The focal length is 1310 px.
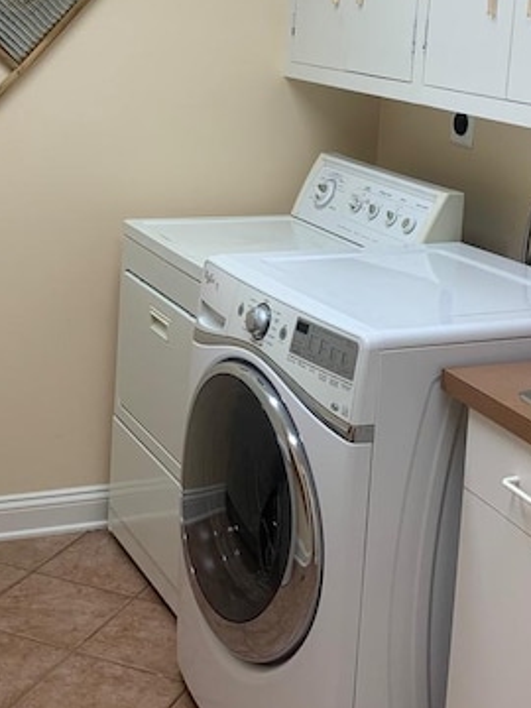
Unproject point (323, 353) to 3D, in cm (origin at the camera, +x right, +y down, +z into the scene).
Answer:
(10, 0, 233)

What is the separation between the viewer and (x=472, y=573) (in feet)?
7.52

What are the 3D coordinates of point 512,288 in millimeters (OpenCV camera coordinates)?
(505, -136, 2679)

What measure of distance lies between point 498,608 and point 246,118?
1.80 metres

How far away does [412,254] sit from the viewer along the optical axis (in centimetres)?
298

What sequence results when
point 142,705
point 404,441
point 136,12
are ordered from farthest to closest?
1. point 136,12
2. point 142,705
3. point 404,441

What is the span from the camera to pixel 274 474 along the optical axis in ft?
8.49

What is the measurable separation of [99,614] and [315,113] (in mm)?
1487

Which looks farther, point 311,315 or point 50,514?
point 50,514

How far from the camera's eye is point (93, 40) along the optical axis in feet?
11.1

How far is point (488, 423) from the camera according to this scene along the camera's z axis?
222cm

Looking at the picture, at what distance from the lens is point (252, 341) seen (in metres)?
2.53

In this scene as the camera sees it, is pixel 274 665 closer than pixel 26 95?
Yes

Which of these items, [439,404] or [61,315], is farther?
[61,315]

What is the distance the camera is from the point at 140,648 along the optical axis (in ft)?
10.2

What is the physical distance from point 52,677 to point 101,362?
94 centimetres

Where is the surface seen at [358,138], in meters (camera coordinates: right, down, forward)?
(0.27, -0.63, 3.77)

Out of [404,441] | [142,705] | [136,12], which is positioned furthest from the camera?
[136,12]

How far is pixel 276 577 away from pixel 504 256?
3.50 feet

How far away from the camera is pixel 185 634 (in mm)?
2881

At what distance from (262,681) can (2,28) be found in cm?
172

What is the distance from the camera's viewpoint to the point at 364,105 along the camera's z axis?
3.75 metres

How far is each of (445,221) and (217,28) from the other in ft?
2.94
